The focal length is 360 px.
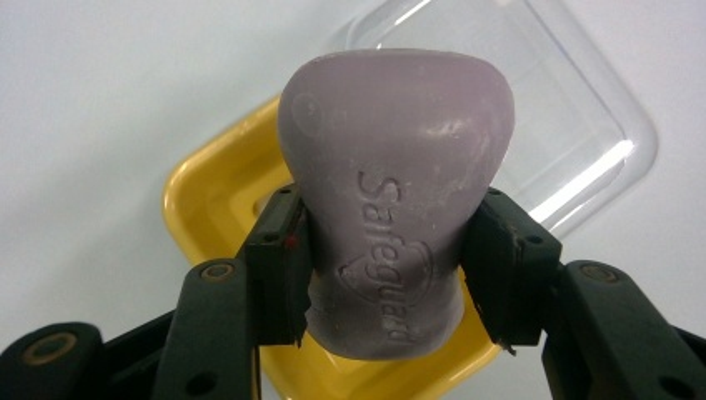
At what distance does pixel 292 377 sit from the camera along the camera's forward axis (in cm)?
14.4

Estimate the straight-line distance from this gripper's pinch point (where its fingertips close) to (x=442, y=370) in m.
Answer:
0.071

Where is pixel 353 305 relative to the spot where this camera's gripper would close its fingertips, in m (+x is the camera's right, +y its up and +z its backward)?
(-0.009, -0.019, 0.022)

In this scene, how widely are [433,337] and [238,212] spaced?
0.105 meters

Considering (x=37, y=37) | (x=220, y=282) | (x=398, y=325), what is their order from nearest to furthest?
(x=220, y=282)
(x=398, y=325)
(x=37, y=37)

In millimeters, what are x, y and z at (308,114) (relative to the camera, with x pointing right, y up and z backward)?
(-9, 18, -74)

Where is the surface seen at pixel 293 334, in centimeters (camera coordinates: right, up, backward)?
(-1.3, -2.9, -7.9)

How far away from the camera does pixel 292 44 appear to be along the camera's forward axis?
17.5cm

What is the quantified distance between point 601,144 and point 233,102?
18.1cm

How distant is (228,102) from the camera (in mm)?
174

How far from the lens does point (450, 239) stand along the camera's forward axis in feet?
0.282

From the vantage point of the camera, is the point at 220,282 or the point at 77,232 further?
the point at 77,232

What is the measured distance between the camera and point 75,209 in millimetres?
174

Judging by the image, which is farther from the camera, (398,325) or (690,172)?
(690,172)

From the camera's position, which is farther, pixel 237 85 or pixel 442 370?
pixel 237 85

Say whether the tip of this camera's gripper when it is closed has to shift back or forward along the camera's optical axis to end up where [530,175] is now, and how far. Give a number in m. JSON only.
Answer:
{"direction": "forward", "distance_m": 0.062}

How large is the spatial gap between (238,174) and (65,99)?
97 mm

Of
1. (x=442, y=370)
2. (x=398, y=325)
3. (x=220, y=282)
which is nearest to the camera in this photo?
(x=220, y=282)

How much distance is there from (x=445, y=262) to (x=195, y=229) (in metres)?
0.103

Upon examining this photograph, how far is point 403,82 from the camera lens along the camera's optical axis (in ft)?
0.234

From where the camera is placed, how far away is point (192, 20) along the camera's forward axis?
0.174 m

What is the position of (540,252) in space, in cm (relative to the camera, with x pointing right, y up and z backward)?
(3.7, -1.0, -7.2)

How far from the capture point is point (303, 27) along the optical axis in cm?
17.5

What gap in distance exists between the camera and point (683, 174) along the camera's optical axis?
0.176m

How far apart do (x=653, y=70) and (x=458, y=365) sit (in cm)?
17.1

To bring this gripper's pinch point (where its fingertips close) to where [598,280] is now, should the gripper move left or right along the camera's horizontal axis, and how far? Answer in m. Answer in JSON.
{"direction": "right", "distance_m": 0.036}
